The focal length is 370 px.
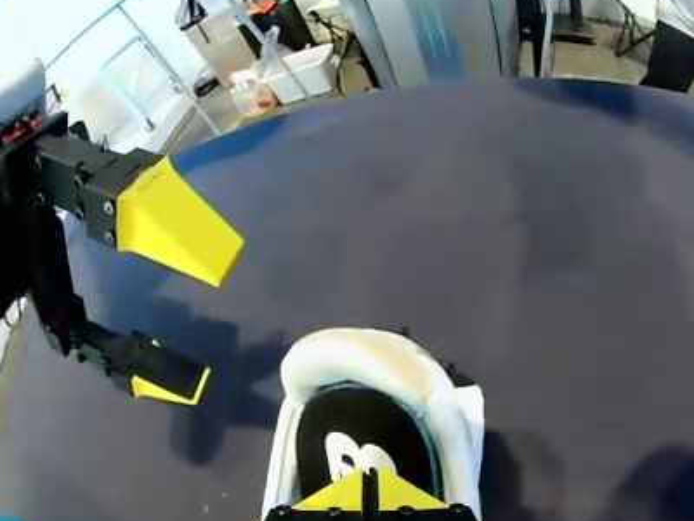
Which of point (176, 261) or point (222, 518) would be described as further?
point (222, 518)

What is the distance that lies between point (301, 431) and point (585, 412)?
0.16m

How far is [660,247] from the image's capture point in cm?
19.7

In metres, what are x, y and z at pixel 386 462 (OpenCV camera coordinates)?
(0.014, 0.072, 0.117)

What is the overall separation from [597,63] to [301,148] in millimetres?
2101

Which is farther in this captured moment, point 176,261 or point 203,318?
point 203,318

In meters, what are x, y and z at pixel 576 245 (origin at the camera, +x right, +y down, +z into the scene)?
(0.161, -0.017, 0.224)

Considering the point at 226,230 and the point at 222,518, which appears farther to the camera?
the point at 222,518

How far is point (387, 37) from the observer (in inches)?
25.45

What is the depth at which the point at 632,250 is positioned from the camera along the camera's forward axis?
0.673ft

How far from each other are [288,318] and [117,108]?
366.3 cm

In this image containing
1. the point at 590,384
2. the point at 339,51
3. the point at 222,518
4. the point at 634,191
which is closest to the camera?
the point at 590,384

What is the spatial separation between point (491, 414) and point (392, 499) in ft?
0.43

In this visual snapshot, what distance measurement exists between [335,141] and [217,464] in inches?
12.97

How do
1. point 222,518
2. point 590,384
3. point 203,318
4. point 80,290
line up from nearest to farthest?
1. point 590,384
2. point 222,518
3. point 203,318
4. point 80,290

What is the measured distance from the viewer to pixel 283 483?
127mm

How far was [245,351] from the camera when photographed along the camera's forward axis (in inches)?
10.88

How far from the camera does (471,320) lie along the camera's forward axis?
224mm

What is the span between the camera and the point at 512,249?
241 millimetres

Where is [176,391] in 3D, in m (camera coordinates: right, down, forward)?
(-0.085, 0.060, 0.157)

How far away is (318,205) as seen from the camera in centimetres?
33.6

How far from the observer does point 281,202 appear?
361 millimetres

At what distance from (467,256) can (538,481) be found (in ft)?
0.52
